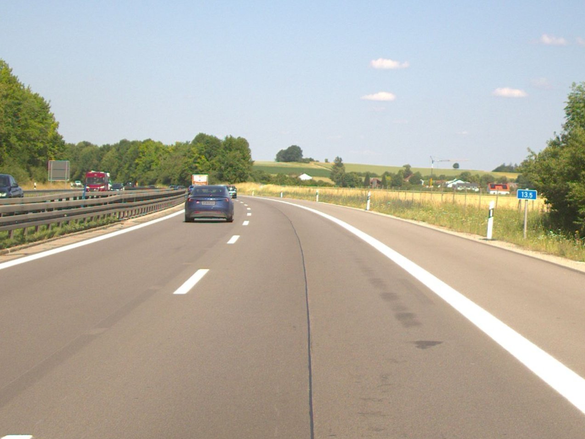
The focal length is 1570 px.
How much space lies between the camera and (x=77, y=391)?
1133 cm

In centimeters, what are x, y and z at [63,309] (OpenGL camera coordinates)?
(-269, -105, -1857)

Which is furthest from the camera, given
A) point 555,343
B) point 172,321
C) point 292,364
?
point 172,321

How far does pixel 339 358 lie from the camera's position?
1363 centimetres

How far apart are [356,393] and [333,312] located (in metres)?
6.77

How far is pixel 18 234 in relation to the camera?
37.2 m

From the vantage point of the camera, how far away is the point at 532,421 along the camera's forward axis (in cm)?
1000

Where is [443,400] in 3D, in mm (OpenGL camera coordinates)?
(1050, -1252, -10978)

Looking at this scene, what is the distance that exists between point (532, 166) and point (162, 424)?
125ft

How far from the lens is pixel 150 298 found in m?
20.5

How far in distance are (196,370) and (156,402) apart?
187cm

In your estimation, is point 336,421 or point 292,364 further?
point 292,364

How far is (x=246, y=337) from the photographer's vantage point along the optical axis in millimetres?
15317

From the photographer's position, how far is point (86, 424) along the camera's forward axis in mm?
9881

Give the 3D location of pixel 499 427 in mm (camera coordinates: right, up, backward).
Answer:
(1282, -1283, -9761)

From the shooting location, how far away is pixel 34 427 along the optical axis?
972cm

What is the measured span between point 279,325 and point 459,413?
632 cm

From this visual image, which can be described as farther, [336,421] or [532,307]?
[532,307]

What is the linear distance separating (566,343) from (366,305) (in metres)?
4.85

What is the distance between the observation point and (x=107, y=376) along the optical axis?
12271mm

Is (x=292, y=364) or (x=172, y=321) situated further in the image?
(x=172, y=321)

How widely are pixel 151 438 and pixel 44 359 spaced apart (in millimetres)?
4305

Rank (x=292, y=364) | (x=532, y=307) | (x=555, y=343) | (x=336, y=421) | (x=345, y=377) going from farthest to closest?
(x=532, y=307)
(x=555, y=343)
(x=292, y=364)
(x=345, y=377)
(x=336, y=421)
